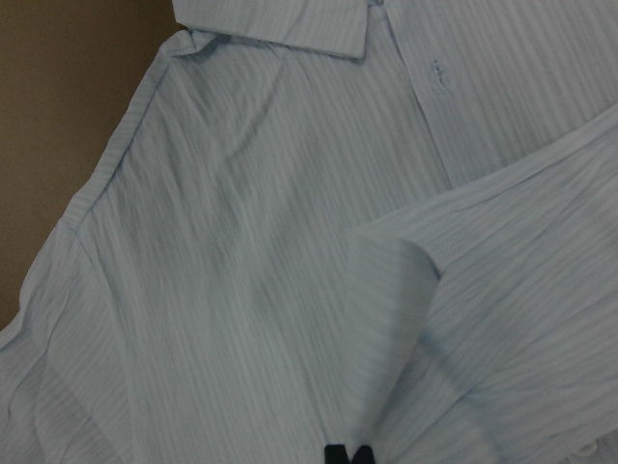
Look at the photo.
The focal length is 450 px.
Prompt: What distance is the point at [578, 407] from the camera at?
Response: 20.7 centimeters.

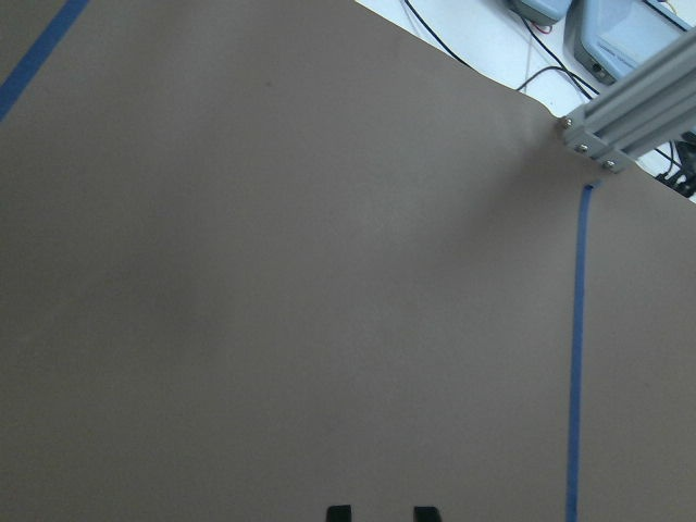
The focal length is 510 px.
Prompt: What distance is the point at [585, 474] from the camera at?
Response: 33.9 centimeters.

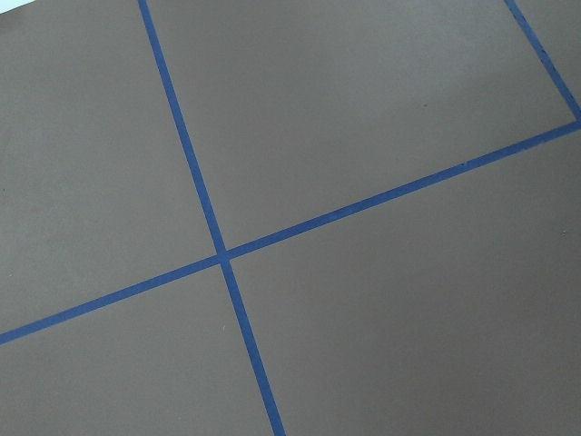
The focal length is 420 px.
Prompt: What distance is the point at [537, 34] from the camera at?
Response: 47.0 centimeters.

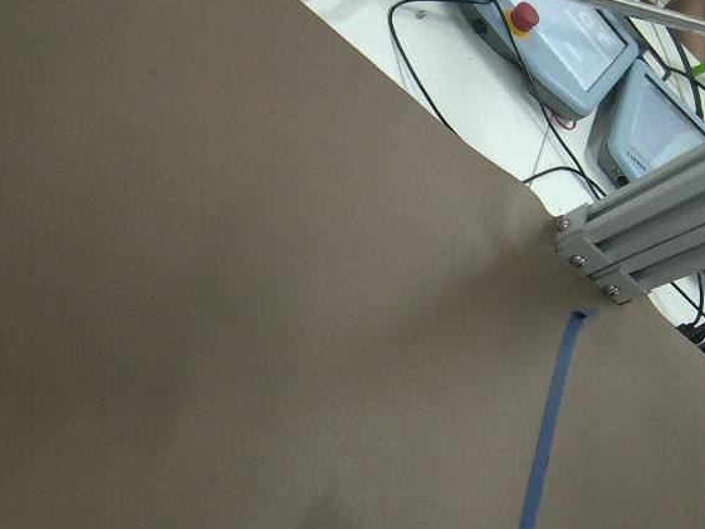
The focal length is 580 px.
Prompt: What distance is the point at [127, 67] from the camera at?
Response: 27.6 centimeters.

